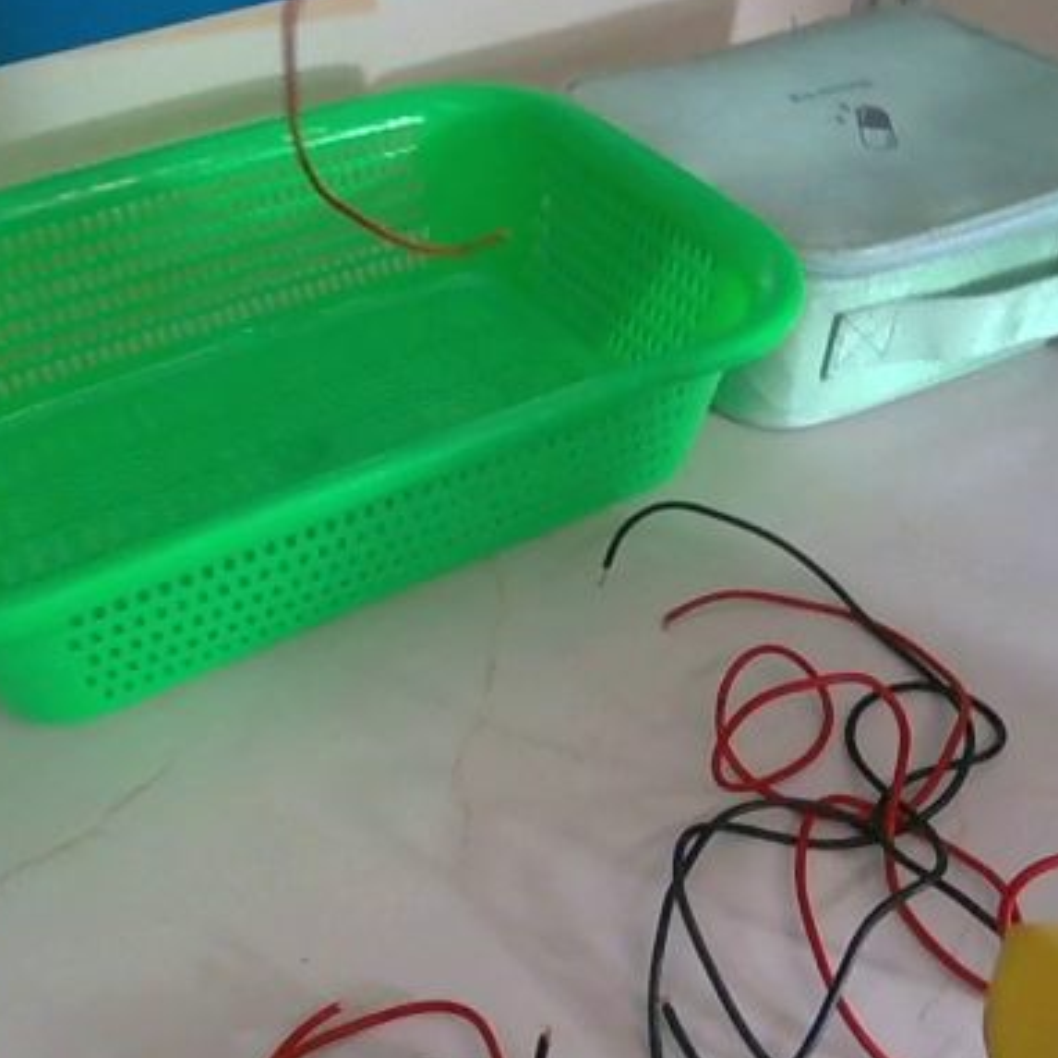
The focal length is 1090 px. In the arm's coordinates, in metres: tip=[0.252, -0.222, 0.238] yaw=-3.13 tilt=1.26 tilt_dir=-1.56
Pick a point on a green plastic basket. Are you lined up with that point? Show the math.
Green plastic basket: at (261, 555)
Where the gripper would land if lowered vertically: below the image
Error right in the image ~ -0.067 m
Error up in the image ~ 0.223 m
Image right, in the arm's axes = (cos(yaw), sin(yaw)) = (cos(-3.13), sin(-3.13)) = (-1.000, -0.012)
Image up, in the arm's axes = (-sin(yaw), cos(yaw)) = (0.012, -1.000)
Move = error right * image right + error up * image up = -0.067 * (-1.000, -0.012) + 0.223 * (0.012, -1.000) = (0.070, -0.222) m
New position = tip + move = (0.252, -0.222) + (0.070, -0.222) = (0.322, -0.444) m
Length of the move = sqrt(0.070**2 + (-0.222)**2) = 0.233 m
Lined up (within 0.02 m)? 0.233 >= 0.02, so no
